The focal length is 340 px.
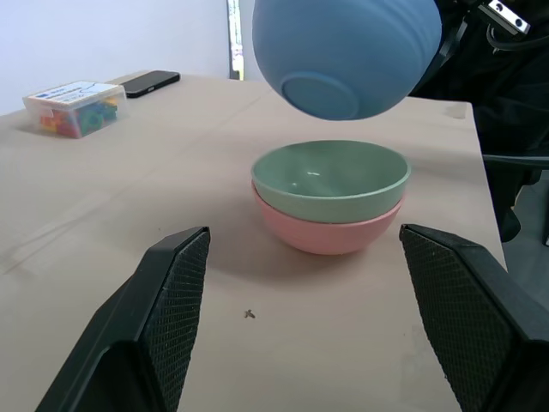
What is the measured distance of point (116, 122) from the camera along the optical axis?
613 mm

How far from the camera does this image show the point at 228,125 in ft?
1.896

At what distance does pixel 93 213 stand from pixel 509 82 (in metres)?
0.954

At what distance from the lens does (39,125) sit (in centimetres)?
58.7

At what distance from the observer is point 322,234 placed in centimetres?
25.3

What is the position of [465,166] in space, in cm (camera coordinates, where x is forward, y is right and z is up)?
(44.0, 25.0, 5.4)

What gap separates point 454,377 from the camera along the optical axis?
0.240ft

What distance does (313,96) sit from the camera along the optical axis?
10.03 inches

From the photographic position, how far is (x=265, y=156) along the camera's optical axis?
31.7 centimetres

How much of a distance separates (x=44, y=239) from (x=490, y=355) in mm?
390

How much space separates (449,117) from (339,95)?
470mm

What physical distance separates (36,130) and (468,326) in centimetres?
71.6

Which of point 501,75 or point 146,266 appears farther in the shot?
point 501,75

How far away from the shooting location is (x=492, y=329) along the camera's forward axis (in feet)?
0.201

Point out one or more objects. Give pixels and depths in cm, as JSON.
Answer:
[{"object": "pink bowl", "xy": [326, 236], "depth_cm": 25.4}]

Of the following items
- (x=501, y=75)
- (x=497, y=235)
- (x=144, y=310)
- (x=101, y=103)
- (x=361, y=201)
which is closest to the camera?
(x=144, y=310)

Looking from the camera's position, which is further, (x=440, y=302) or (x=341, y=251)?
(x=341, y=251)

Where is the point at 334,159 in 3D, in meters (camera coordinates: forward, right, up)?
(0.346, 0.061, 0.050)
